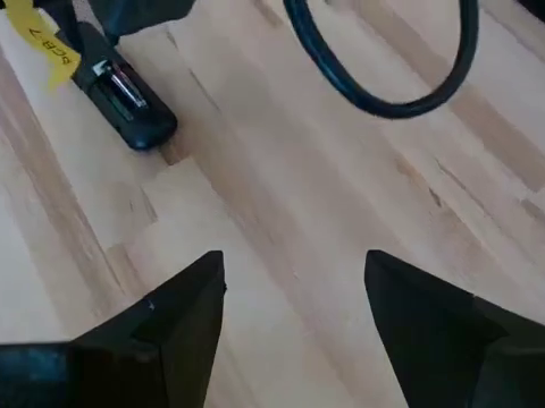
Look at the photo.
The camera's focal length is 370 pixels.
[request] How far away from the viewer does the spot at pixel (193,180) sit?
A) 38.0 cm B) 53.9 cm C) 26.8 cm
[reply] C)
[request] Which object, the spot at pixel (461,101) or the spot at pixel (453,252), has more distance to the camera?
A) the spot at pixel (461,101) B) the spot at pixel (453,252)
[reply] A)
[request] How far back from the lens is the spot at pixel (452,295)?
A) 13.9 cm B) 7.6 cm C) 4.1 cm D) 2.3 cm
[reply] B)
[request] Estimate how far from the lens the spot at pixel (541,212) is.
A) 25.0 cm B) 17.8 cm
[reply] A)
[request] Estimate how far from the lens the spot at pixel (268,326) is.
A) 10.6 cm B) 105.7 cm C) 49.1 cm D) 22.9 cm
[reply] D)
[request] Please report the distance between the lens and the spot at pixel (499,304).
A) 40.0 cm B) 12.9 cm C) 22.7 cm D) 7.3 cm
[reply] C)
